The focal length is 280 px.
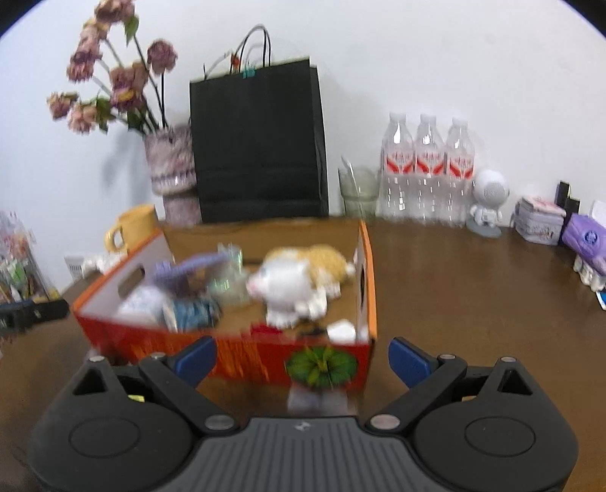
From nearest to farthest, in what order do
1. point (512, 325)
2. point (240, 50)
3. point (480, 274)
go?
point (512, 325), point (480, 274), point (240, 50)

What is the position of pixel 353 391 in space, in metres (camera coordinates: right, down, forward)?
(0.045, 0.107, 0.235)

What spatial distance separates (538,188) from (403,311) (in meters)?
0.509

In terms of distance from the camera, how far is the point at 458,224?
1.749ft

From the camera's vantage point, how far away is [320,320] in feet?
1.052

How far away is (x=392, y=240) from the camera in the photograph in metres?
0.491

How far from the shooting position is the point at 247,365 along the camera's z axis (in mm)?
229

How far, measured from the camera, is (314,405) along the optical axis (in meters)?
0.225

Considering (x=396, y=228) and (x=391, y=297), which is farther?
(x=396, y=228)

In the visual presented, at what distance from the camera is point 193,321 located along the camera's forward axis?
0.296 meters

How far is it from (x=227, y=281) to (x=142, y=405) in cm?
27.6

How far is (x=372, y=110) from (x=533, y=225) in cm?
41.8

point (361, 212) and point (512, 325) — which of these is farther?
point (361, 212)

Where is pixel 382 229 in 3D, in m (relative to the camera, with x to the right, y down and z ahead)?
(0.154, -0.083, 0.532)

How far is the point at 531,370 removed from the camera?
21.5cm

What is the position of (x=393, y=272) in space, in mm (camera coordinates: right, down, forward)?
(132, 0, 400)

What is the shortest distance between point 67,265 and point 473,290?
153.6 cm

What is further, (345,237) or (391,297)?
(345,237)

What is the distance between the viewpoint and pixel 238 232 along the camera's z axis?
16.39 inches

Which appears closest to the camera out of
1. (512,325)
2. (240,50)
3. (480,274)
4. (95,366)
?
(95,366)

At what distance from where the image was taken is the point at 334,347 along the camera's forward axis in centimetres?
20.2

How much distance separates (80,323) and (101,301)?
0.160ft

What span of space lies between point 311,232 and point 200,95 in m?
0.357
